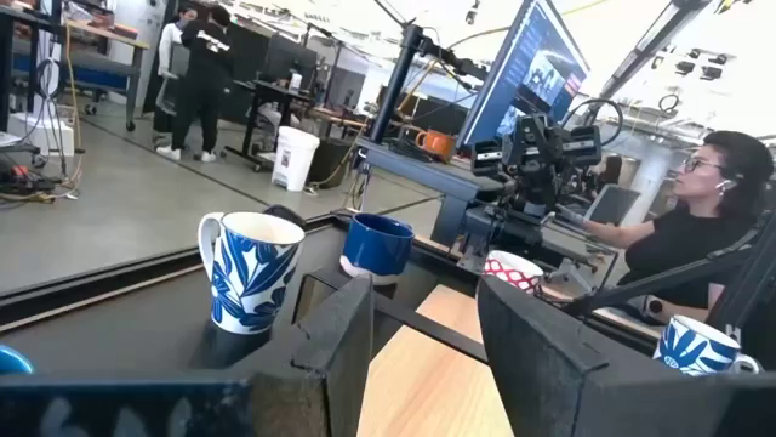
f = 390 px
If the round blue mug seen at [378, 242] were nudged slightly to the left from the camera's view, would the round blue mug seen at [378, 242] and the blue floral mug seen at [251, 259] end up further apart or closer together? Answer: closer together
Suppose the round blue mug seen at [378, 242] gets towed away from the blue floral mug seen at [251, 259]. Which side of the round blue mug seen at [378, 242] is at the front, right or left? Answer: right
